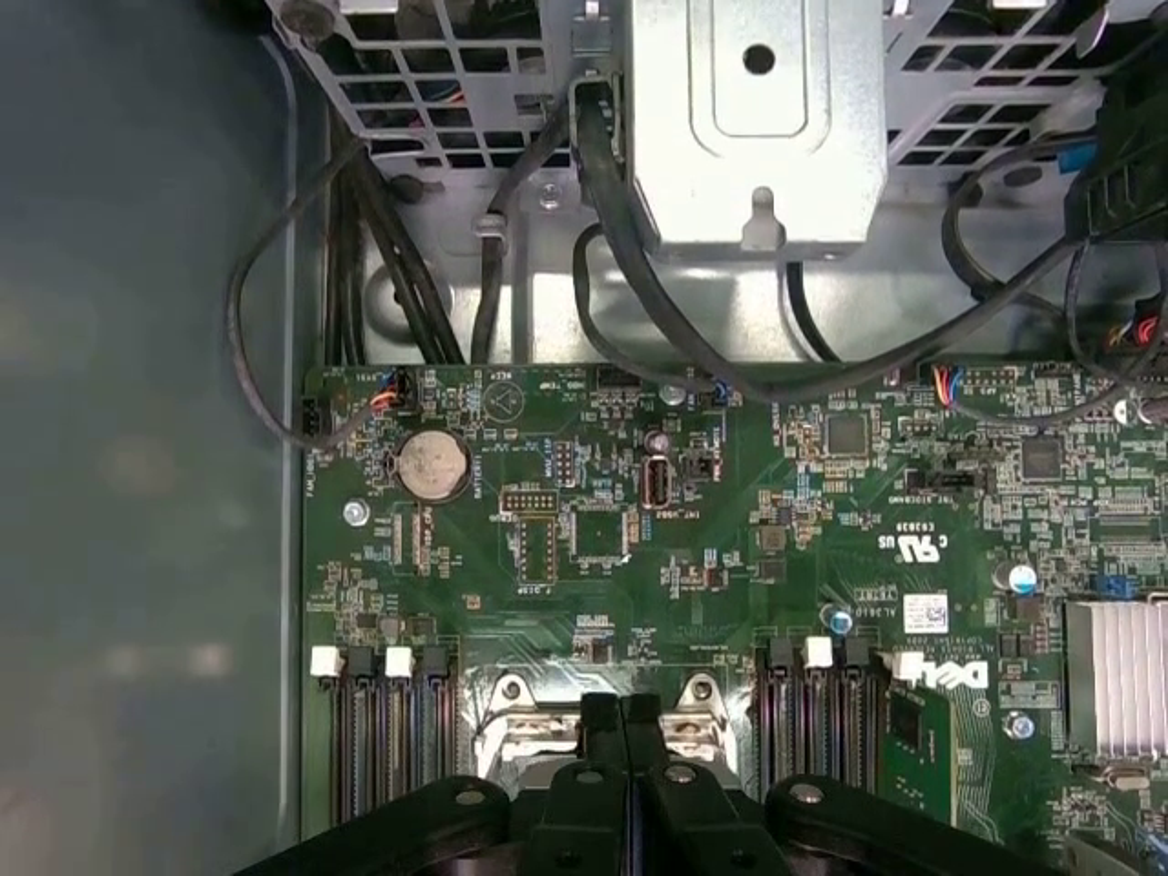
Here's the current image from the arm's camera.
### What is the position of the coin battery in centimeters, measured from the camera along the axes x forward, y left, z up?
(21.0, 4.2, -0.6)

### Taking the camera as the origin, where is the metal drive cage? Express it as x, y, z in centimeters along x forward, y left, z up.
(13.6, -3.4, 6.4)

